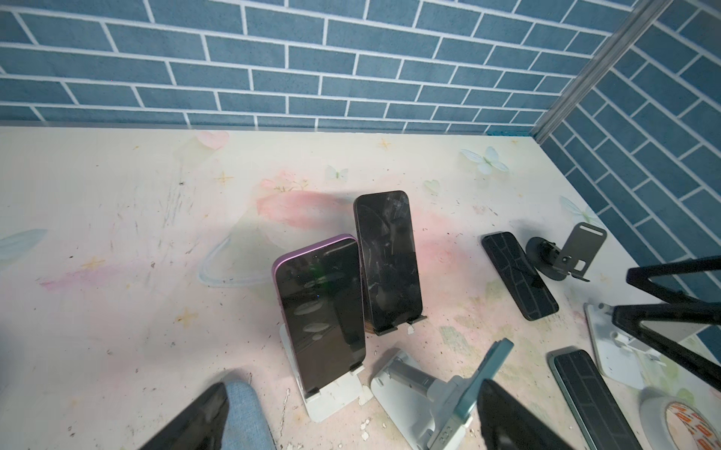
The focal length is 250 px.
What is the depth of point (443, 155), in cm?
57.5
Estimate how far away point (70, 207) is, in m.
0.349
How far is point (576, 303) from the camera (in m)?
0.439
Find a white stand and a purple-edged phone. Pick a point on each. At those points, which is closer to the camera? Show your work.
White stand: pixel (334, 396), depth ≈ 29.1 cm
Purple-edged phone: pixel (316, 274), depth ≈ 19.7 cm
Compare the depths: 19.7 < 29.1
Closer to the camera: purple-edged phone
